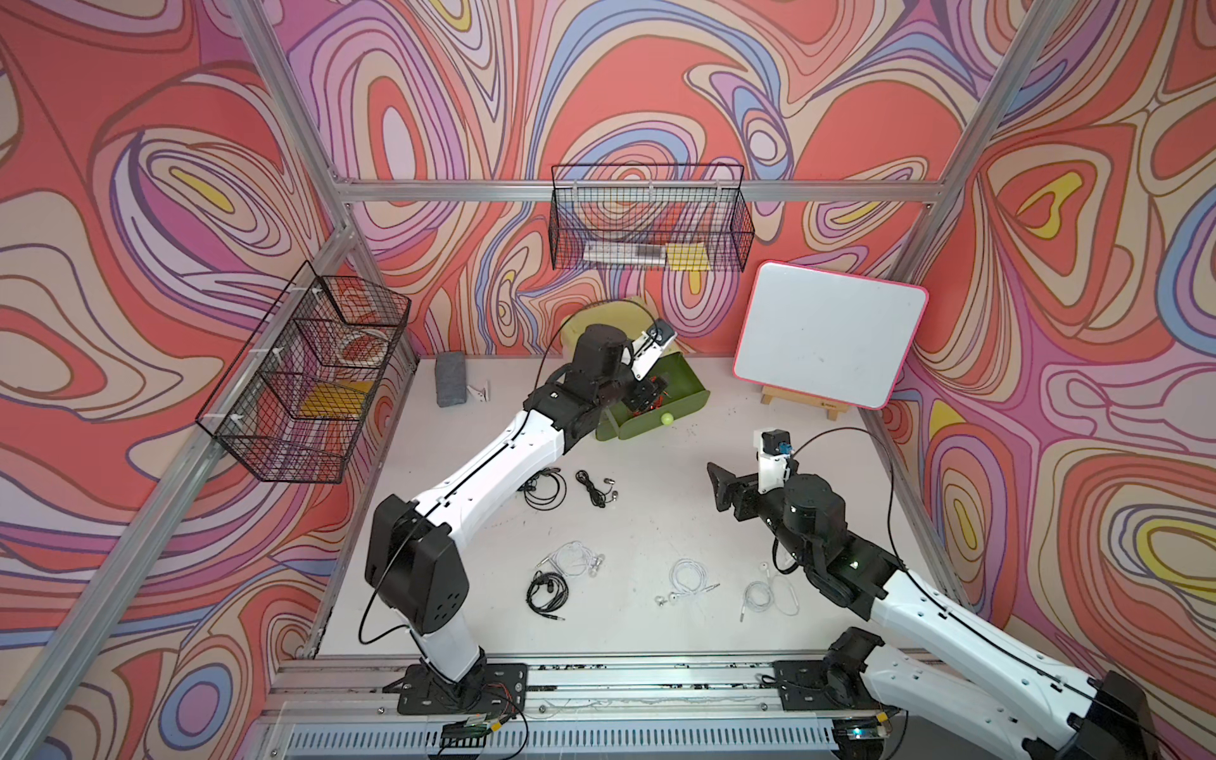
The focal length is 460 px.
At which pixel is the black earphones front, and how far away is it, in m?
(548, 591), 0.844 m
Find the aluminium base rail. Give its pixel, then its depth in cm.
(577, 706), 74.0 cm
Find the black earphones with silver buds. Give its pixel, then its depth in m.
(599, 499), 0.953 m
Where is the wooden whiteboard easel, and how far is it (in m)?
(832, 408), 1.068 m
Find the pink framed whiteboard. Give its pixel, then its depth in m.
(836, 341), 1.010 m
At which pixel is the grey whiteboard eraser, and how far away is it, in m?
(449, 367), 1.166 m
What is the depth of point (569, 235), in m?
1.008
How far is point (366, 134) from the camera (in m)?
0.843
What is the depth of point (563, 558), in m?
0.887
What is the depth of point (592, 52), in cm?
76.2
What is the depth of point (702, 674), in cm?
78.0
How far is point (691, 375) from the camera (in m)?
0.934
